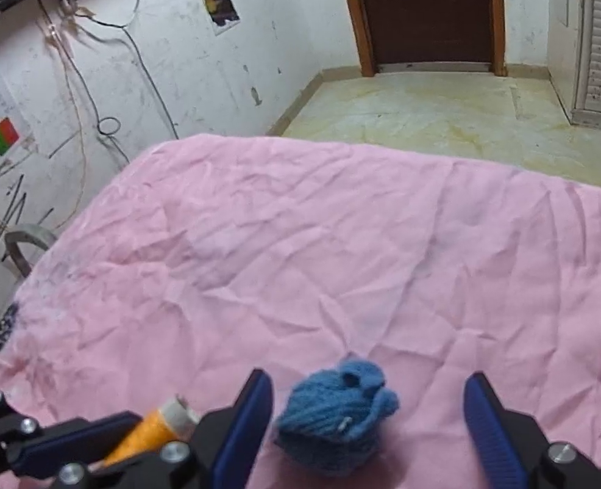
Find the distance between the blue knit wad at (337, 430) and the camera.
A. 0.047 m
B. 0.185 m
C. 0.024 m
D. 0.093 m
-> D
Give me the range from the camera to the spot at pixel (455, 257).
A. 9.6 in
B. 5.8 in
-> B
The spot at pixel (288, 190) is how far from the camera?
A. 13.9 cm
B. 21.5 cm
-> B
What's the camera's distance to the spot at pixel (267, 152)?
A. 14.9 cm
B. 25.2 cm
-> B
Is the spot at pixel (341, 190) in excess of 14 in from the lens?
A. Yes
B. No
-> B
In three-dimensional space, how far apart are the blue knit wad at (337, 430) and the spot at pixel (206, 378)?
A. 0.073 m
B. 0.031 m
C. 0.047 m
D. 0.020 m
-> A
